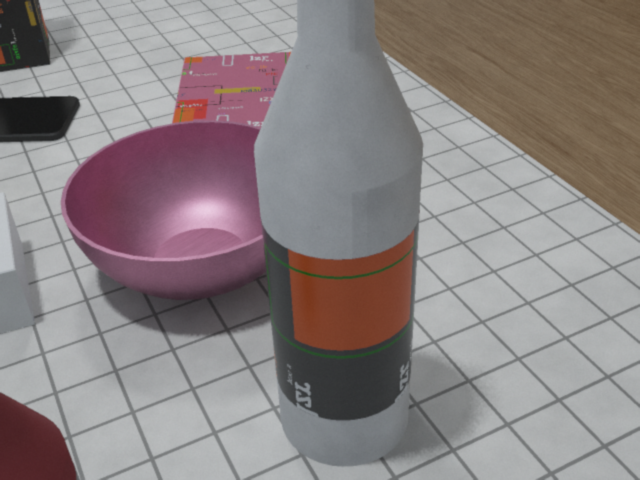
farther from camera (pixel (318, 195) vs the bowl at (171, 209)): the bowl at (171, 209)
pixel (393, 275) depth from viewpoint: 36.1 centimetres
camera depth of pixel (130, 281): 49.9 centimetres
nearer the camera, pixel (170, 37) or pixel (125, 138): pixel (125, 138)
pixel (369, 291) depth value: 35.9 centimetres
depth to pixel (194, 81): 79.2 centimetres
